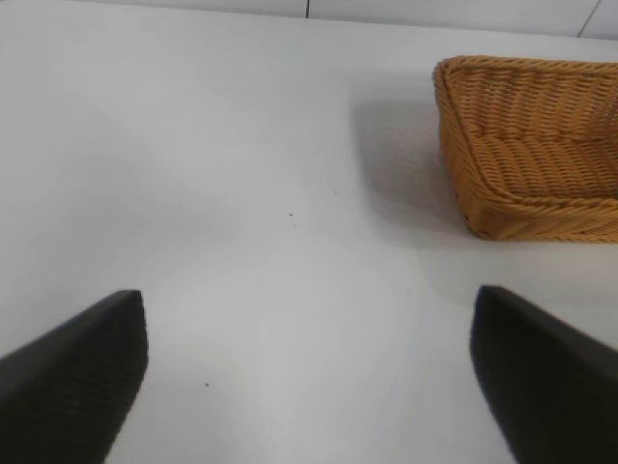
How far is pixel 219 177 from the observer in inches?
18.82

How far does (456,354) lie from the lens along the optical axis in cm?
39.1

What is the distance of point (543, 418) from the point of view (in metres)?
0.093

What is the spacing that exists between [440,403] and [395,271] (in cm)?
11.4

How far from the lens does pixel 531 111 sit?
0.524 meters

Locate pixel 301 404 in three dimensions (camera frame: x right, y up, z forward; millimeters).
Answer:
(-9, -131, 354)

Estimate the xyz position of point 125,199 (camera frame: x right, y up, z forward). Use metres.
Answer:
(-0.170, 0.018, 0.449)

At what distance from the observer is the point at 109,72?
556 mm

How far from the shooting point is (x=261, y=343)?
0.378 meters

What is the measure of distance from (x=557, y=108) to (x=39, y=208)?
50.9 centimetres

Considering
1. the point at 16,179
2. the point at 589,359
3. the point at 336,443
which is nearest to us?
the point at 589,359

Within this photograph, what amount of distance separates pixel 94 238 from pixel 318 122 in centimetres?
25.5

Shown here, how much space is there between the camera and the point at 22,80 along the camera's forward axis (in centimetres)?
53.3

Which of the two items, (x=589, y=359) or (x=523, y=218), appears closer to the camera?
(x=589, y=359)

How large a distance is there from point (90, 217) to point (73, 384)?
1.236ft

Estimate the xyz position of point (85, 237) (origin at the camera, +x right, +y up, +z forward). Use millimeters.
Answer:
(-192, -15, 420)

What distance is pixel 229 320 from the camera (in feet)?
1.271

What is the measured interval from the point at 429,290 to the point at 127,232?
0.858 ft

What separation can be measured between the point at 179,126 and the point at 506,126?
0.344 metres

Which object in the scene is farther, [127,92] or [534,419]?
[127,92]

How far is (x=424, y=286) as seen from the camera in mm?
425

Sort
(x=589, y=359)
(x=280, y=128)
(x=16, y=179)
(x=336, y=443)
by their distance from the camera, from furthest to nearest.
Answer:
(x=280, y=128), (x=16, y=179), (x=336, y=443), (x=589, y=359)

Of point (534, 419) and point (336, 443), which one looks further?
point (336, 443)
